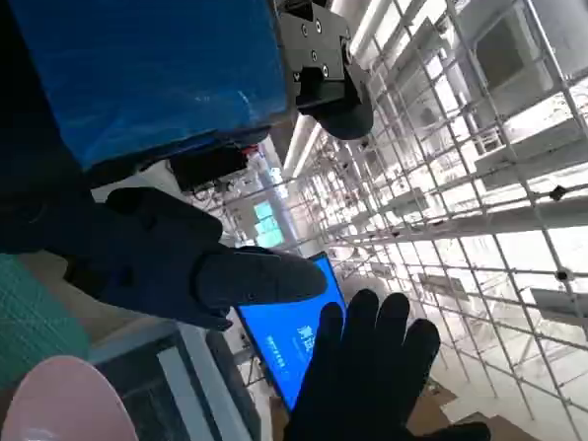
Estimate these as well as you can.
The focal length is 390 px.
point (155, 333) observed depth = 114 cm
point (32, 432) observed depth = 32 cm
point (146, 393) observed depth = 114 cm
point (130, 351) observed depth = 114 cm
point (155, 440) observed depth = 114 cm
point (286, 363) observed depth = 124 cm
